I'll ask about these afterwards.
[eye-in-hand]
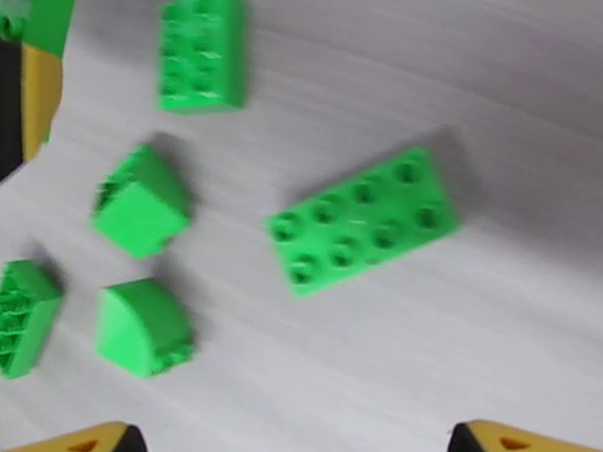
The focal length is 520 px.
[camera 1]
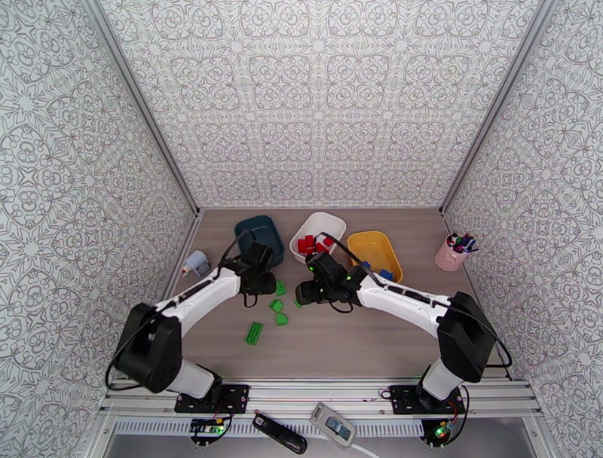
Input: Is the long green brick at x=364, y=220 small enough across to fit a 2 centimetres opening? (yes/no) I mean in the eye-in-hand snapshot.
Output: no
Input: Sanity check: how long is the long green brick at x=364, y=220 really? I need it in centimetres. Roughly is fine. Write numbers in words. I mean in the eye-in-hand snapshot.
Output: six centimetres
